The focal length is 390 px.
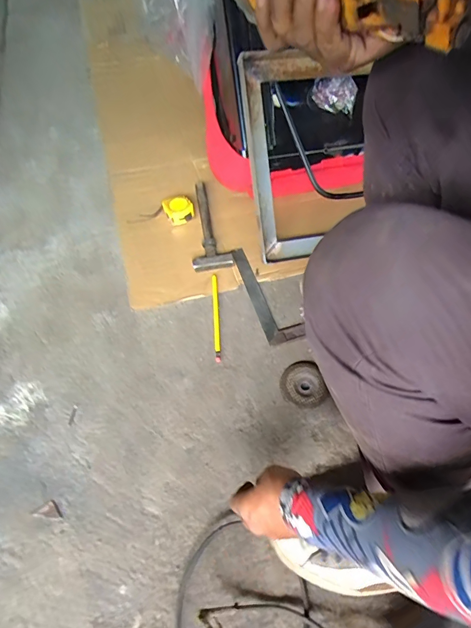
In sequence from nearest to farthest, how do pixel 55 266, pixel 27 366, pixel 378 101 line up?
pixel 378 101
pixel 27 366
pixel 55 266

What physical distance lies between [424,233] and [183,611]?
1.758 ft

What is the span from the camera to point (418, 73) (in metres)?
0.339

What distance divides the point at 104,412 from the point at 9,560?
22.8cm

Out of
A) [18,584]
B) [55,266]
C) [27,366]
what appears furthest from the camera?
[55,266]

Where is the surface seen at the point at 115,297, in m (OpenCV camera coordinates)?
(-0.241, -0.033, 0.794)

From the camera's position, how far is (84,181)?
1025mm

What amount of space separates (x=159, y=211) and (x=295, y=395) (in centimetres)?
54.2

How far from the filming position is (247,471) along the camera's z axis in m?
0.587

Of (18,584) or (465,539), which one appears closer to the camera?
(465,539)

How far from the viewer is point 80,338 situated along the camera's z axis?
73.2cm

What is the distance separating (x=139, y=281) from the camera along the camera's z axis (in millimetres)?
788

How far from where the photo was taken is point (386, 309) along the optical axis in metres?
0.235

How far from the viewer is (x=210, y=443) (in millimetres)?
612

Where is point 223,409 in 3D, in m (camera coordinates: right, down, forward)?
(-0.020, 0.160, 0.642)

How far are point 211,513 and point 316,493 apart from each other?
25.0 cm

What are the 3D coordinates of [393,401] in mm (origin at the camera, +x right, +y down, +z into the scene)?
(110, 61, 263)

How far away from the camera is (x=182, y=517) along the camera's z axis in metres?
0.556

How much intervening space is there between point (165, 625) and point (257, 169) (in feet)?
2.370

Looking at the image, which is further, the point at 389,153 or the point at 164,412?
the point at 164,412

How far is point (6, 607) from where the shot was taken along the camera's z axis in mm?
509

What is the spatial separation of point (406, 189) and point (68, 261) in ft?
2.307

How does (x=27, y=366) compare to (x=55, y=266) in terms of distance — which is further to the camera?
(x=55, y=266)
